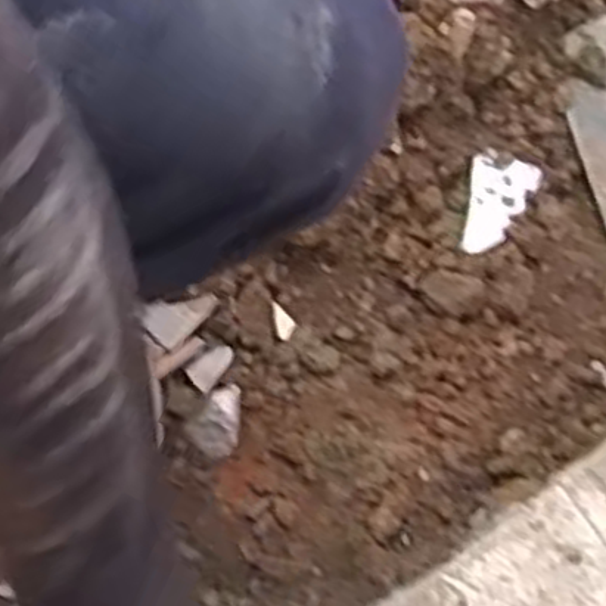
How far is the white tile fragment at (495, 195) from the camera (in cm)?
79.6
